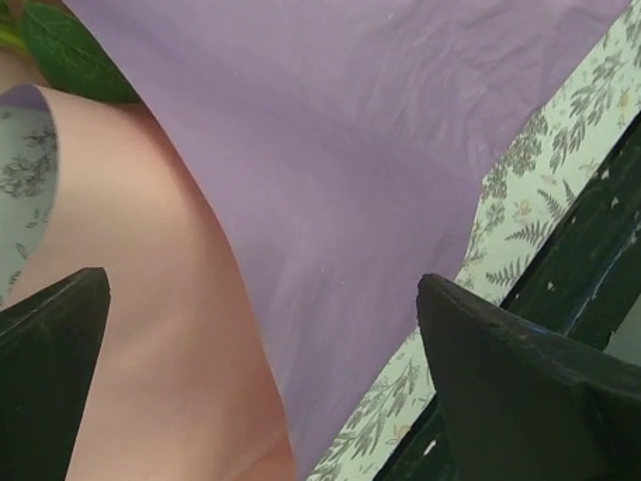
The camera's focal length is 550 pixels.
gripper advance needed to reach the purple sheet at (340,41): 17.6 cm
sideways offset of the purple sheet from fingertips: Right by 4.0 cm
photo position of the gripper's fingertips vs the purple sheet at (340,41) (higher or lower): Lower
